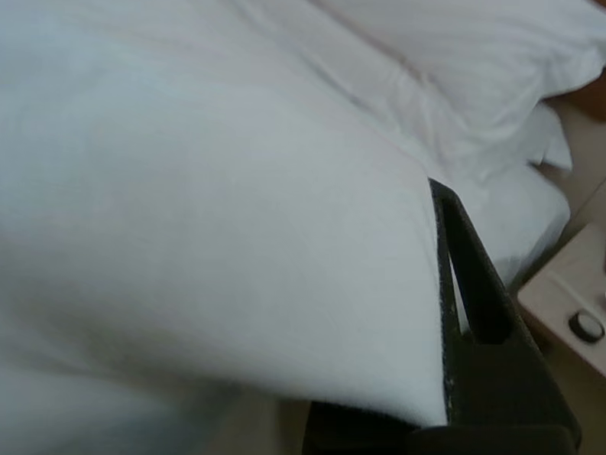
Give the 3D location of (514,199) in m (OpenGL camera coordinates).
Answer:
(0.388, 0.050, -0.858)

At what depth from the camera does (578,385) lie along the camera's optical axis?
746 millimetres

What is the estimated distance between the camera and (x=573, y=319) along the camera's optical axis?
761 millimetres

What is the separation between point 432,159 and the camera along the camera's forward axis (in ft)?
2.612

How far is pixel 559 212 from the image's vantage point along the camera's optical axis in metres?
0.923

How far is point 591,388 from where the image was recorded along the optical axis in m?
0.725

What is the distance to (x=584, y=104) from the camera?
0.962m

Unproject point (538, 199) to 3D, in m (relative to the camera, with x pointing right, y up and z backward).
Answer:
(0.454, 0.053, -0.896)

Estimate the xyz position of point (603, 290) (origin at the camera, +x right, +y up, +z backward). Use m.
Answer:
(0.565, -0.119, -0.858)

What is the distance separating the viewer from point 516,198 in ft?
2.834

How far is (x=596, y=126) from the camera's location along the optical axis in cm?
98.2

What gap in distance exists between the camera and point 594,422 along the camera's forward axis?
0.759 metres
